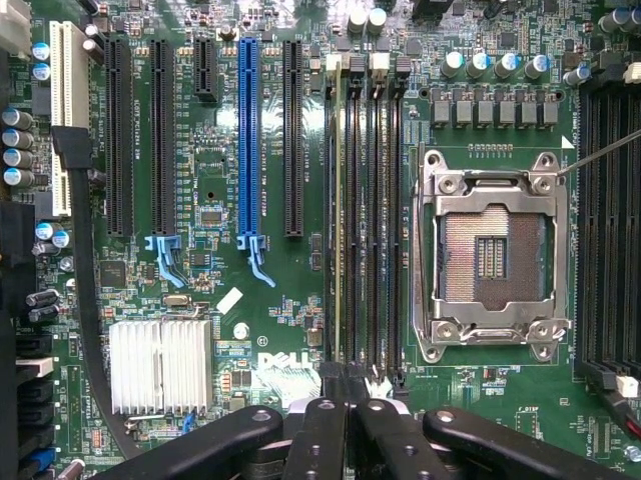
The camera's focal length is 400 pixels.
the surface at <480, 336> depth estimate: 189 millimeters.
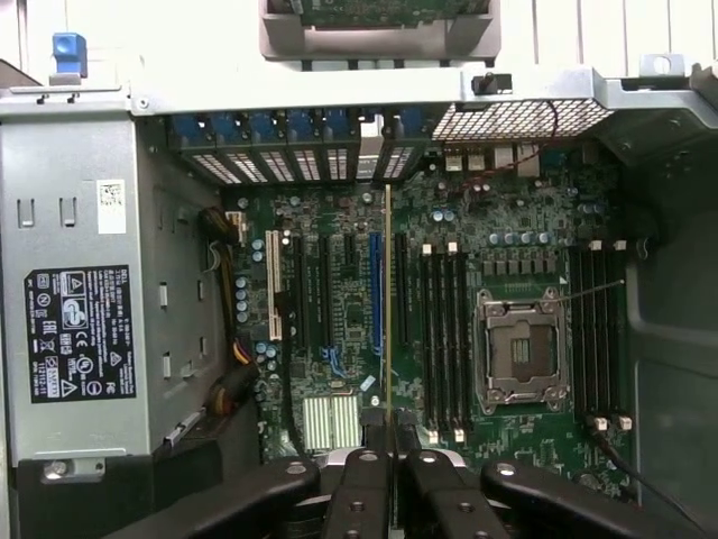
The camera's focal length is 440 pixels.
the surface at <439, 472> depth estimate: 98 millimeters.
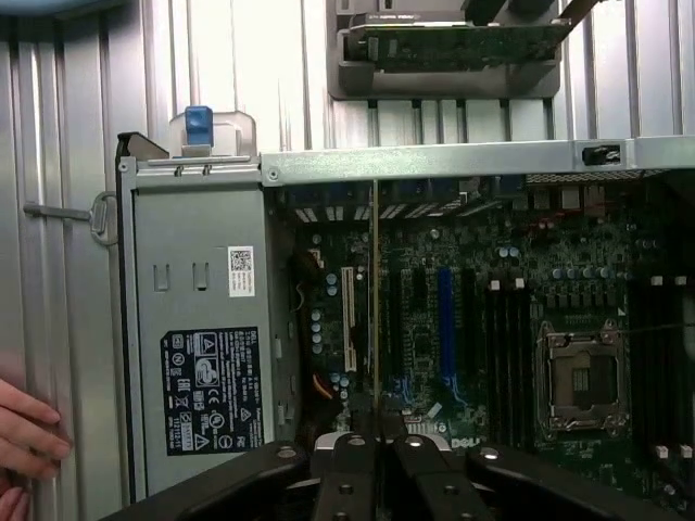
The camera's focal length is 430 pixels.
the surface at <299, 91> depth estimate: 380 millimeters.
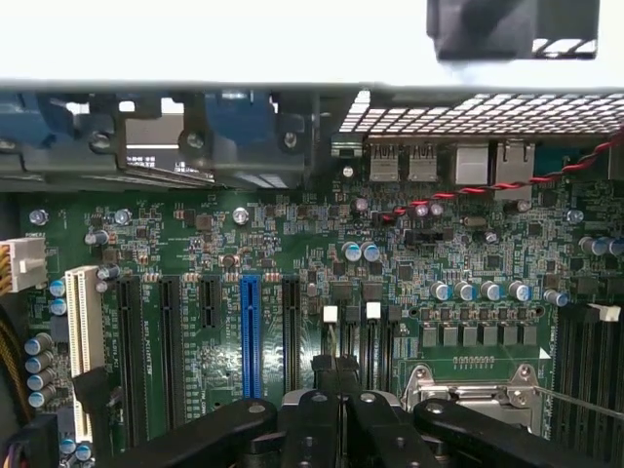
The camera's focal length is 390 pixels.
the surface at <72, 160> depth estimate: 82 millimeters.
